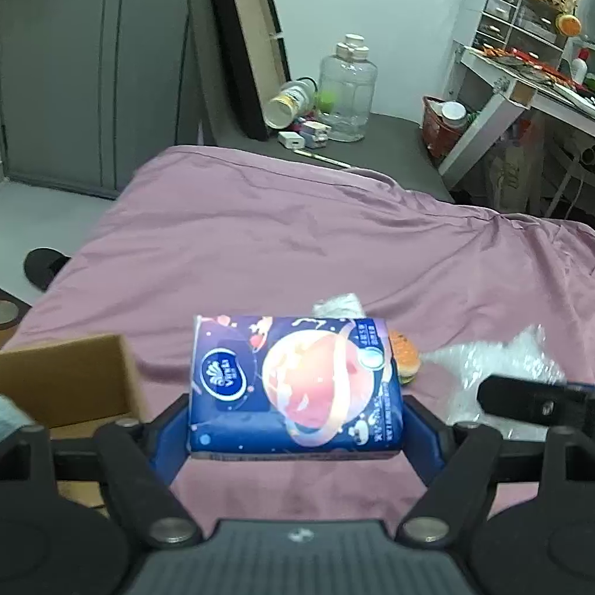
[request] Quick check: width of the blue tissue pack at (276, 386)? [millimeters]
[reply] Probably around 46 mm.
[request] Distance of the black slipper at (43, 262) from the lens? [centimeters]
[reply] Approximately 97.6 cm.
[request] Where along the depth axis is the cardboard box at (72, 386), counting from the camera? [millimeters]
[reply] About 265 mm.
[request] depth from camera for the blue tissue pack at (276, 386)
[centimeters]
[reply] The camera is 13.2 cm from the blue tissue pack at (276, 386).
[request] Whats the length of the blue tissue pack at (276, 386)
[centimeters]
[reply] Looks like 6.6 cm.
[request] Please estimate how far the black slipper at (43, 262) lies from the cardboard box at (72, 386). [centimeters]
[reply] Best guess: 88.2 cm.
